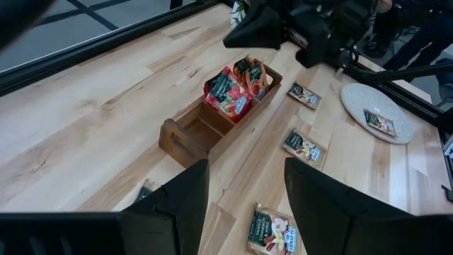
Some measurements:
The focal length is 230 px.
From the end effector fingertips to the wooden box at <185, 132> it is 190 mm.
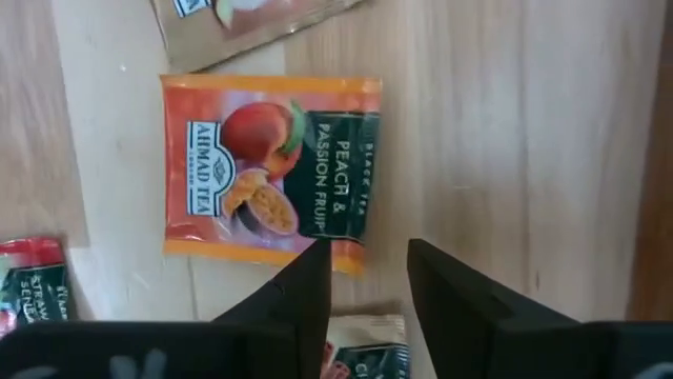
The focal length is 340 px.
From the end effector fingertips to the orange peach sachet at <267, 163> it is 45 mm.
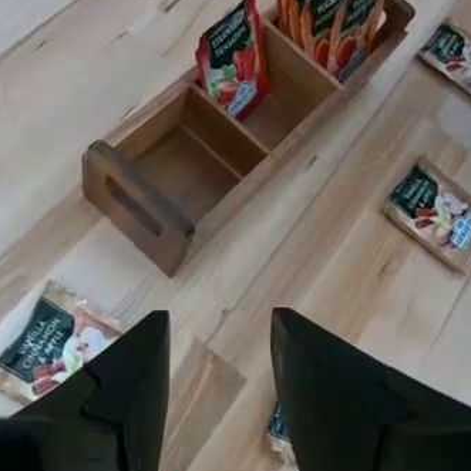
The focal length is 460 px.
From the end effector fingertips to the beige sachet at <50, 346> it is 170 mm.
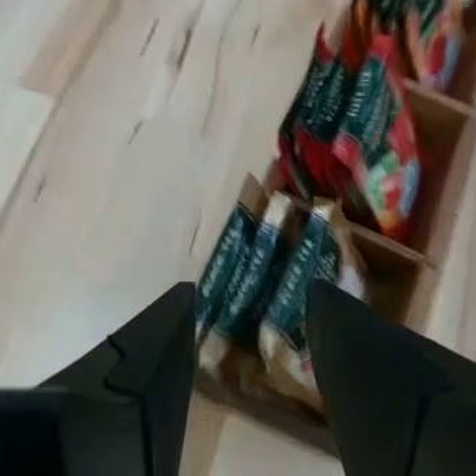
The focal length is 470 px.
From the end effector fingertips to the beige sachets at <273, 298> it is 44 mm.
